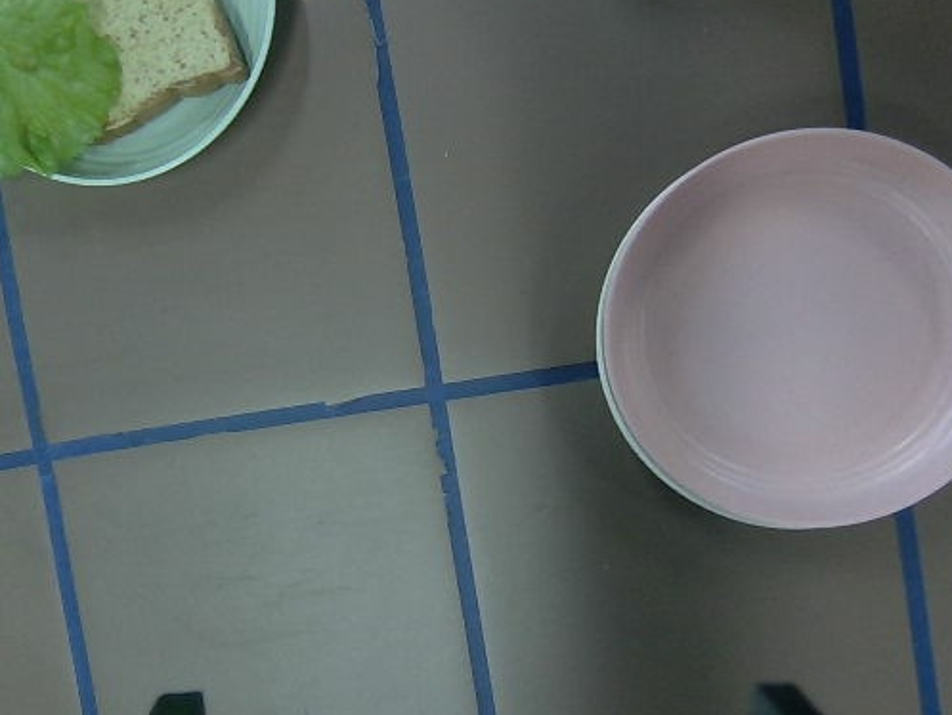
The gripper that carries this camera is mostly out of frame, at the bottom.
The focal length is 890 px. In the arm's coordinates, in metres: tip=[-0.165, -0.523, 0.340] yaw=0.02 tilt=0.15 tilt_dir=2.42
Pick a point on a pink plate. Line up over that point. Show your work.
Pink plate: pixel (803, 314)
Where the gripper would land: (496, 479)
Offset right in the image ≈ 0.166 m
Offset up in the image ≈ 0.089 m
Image right, in the arm's axes = (cos(yaw), sin(yaw)) = (cos(0.02), sin(0.02)) = (1.000, 0.020)
Image up, in the arm's axes = (-sin(yaw), cos(yaw)) = (-0.020, 1.000)
Move = offset right × image right + offset up × image up = 0.166 × (1.000, 0.020) + 0.089 × (-0.020, 1.000) = (0.164, 0.092) m
New position = tip + move = (-0.165, -0.523) + (0.164, 0.092) = (-0.001, -0.431) m
Length of the move = √(0.164² + 0.092²) = 0.188 m
Already lined up (within 0.02 m)? 0.188 ≥ 0.02, so no
